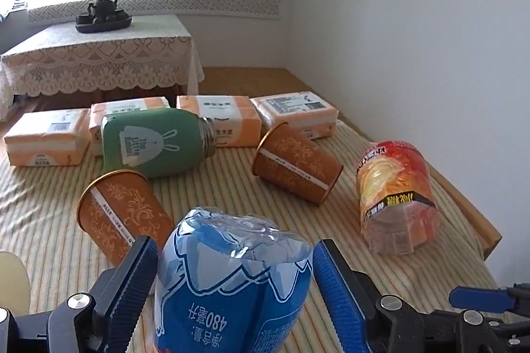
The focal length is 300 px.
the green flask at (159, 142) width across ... 0.072 metres
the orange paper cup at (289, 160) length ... 0.089 metres
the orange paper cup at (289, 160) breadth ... 0.059 metres
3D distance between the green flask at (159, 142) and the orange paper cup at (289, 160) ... 0.135 metres
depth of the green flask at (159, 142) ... 0.298 metres
